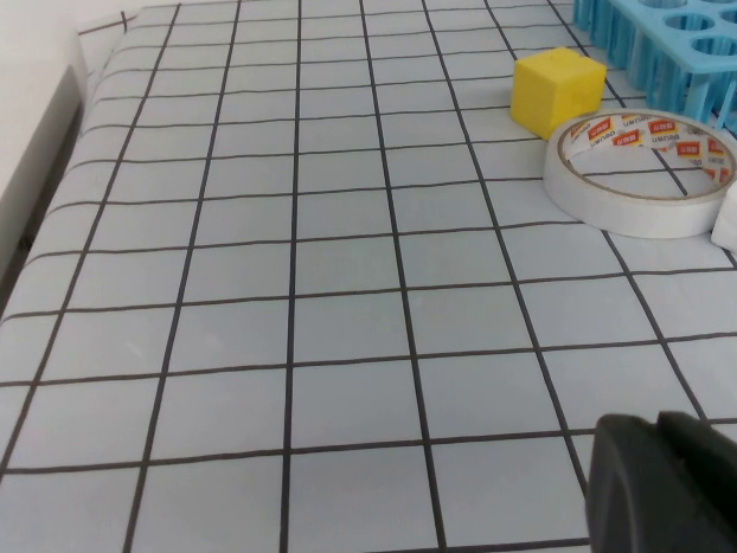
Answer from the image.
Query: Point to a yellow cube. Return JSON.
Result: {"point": [559, 91]}
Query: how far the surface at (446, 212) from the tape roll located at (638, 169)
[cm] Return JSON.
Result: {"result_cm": 11}
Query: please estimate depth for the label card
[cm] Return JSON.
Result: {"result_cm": null}
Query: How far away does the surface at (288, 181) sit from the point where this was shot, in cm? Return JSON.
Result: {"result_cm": 39}
